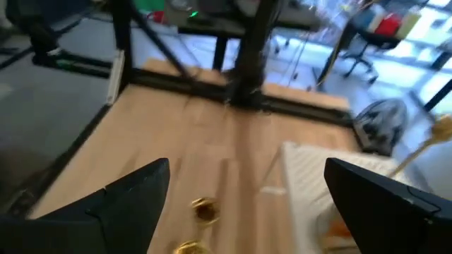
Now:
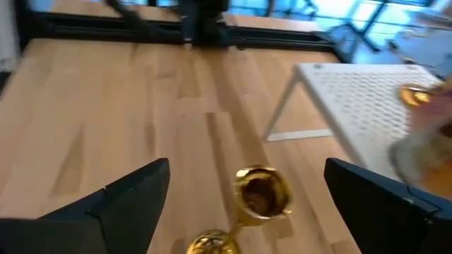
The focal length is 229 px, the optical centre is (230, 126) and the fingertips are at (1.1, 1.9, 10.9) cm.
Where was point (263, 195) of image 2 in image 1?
[208, 215]
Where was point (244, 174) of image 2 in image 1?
[197, 201]
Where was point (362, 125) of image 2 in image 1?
[305, 196]
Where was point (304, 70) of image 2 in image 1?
[284, 146]
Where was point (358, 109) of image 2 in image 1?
[309, 185]
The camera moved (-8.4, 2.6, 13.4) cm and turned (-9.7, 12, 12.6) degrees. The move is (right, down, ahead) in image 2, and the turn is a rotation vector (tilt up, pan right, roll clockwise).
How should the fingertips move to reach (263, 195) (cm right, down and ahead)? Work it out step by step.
Same point in image 1: (208, 215)
Lens distortion: small
With the camera's turn undone = (208, 215) rotated by (9.7, -12, -12.6) degrees = (176, 183)
Parallax in x = 176 - 263 = -87 px
Pixels from centre = 176 - 230 = -54 px
Depth = (focal length * move right - pixels from centre * move ahead) / parallax = (229 * (-8.4) - (-54) * 13.4) / (-87) = (-1923.6 - (-723.6)) / (-87) = -1200 / (-87) = 13.8 cm
Right of the camera = (x - centre x) * depth / focal length = (263 - 230) * 13.8 / 229 = 2.0 cm
Down from the camera = (y - centre y) * depth / focal length = (195 - 126) * 13.8 / 229 = 4.2 cm
Offset = (right, down, depth) - fingertips = (2.0, 4.2, 13.8) - (1.1, 1.9, 10.9) = (0.9, 2.3, 2.9) cm
Between the fingers? no
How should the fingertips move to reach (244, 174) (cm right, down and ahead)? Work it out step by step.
Same point in image 1: (197, 201)
Lens distortion: small
With the camera's turn undone = (197, 201) rotated by (9.7, -12, -12.6) degrees = (162, 173)
Parallax in x = 162 - 244 = -82 px
Pixels from centre = 162 - 230 = -68 px
Depth = (focal length * move right - pixels from centre * move ahead) / parallax = (229 * (-8.4) - (-68) * 13.4) / (-82) = (-1923.6 - (-911.2)) / (-82) = -1012.4 / (-82) = 12.3 cm
Right of the camera = (x - centre x) * depth / focal length = (244 - 230) * 12.3 / 229 = 0.8 cm
Down from the camera = (y - centre y) * depth / focal length = (174 - 126) * 12.3 / 229 = 2.6 cm
Offset = (right, down, depth) - fingertips = (0.8, 2.6, 12.3) - (1.1, 1.9, 10.9) = (-0.3, 0.7, 1.4) cm
Between the fingers? maybe
